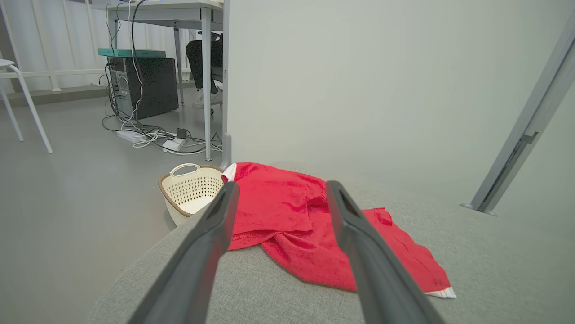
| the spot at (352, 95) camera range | 728 mm |
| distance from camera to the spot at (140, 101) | 1571 mm |
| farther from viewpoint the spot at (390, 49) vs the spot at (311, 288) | the spot at (390, 49) |
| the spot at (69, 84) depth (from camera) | 1923 mm |
